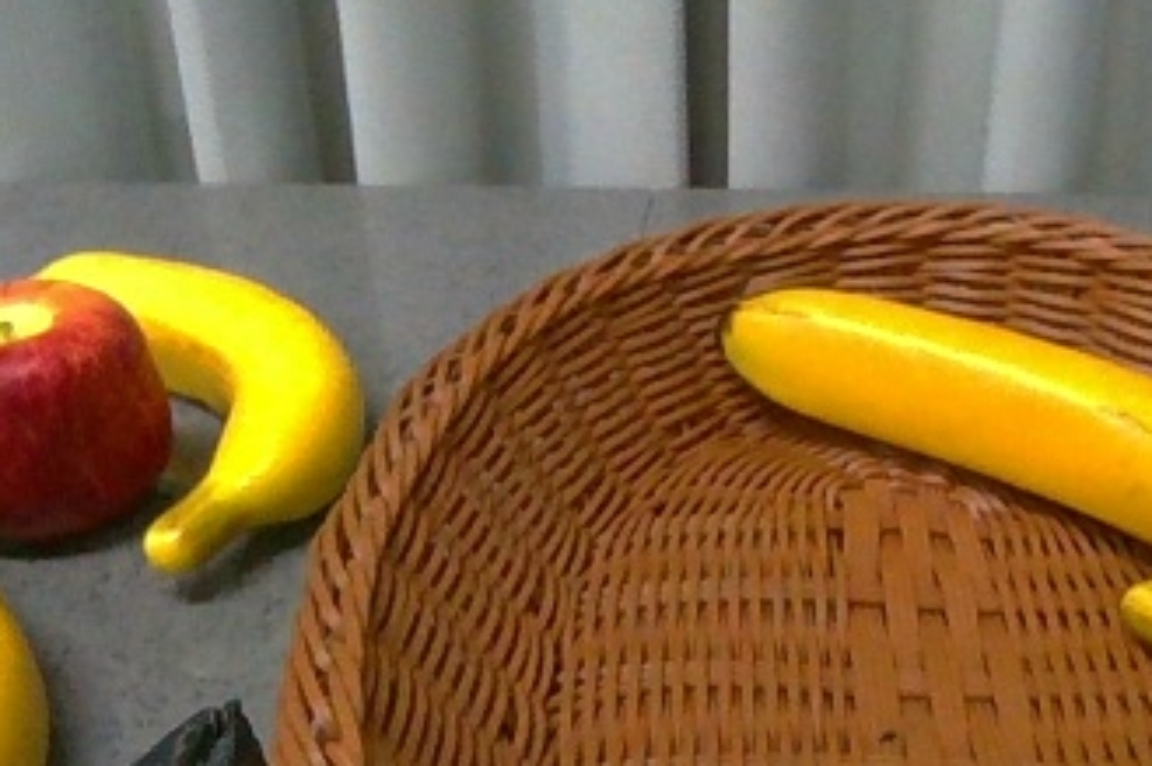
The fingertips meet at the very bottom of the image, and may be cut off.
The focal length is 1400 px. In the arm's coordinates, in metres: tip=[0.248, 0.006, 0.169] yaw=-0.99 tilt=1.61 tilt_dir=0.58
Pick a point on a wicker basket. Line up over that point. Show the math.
Wicker basket: pixel (719, 732)
Spot straight below the gripper: below the picture
Offset right in the picture ≈ -0.002 m
Offset up in the picture ≈ 0.163 m
Picture right, in the arm's axes = (cos(yaw), sin(yaw)) = (cos(-0.99), sin(-0.99)) = (0.549, -0.836)
Picture up, in the arm's axes = (-sin(yaw), cos(yaw)) = (0.836, 0.549)
Move = offset right × picture right + offset up × picture up = -0.002 × (0.549, -0.836) + 0.163 × (0.836, 0.549) = (0.135, 0.091) m
New position = tip + move = (0.248, 0.006) + (0.135, 0.091) = (0.383, 0.097) m
Distance to move = √(0.135² + 0.091²) = 0.163 m
Lined up before the move (within 0.02 m)? 0.163 ≥ 0.02, so no
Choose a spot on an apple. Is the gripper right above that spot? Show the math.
Apple: pixel (33, 403)
Spot straight below the gripper: below the picture
Offset right in the picture ≈ -0.177 m
Offset up in the picture ≈ 0.243 m
Picture right, in the arm's axes = (cos(yaw), sin(yaw)) = (cos(-0.99), sin(-0.99)) = (0.549, -0.836)
Picture up, in the arm's axes = (-sin(yaw), cos(yaw)) = (0.836, 0.549)
Move = offset right × picture right + offset up × picture up = -0.177 × (0.549, -0.836) + 0.243 × (0.836, 0.549) = (0.106, 0.281) m
New position = tip + move = (0.248, 0.006) + (0.106, 0.281) = (0.354, 0.287) m
Distance to move = √(0.106² + 0.281²) = 0.300 m
Lined up (within 0.02 m)? 0.300 ≥ 0.02, so no
